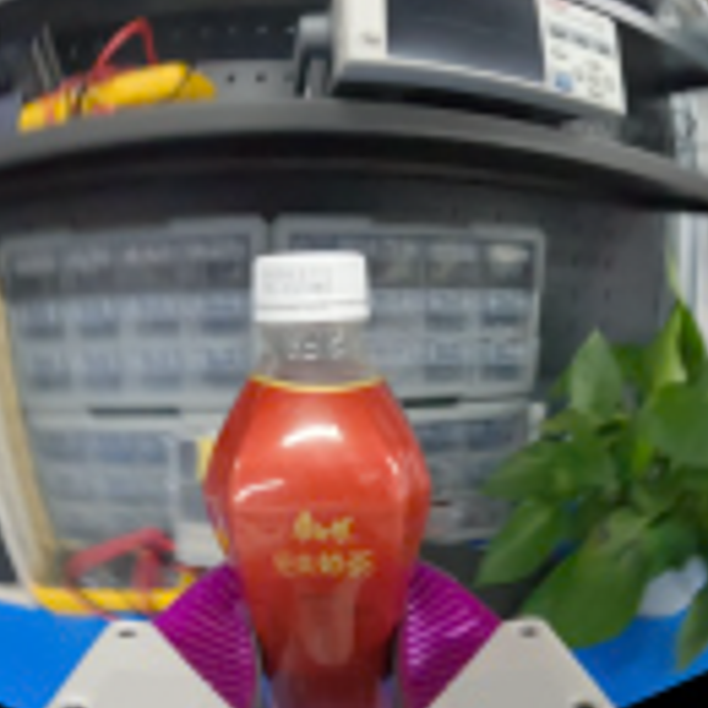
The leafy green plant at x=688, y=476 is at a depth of 31 cm.
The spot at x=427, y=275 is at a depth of 46 cm.
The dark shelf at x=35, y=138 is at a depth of 25 cm.
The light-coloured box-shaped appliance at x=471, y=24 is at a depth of 23 cm.
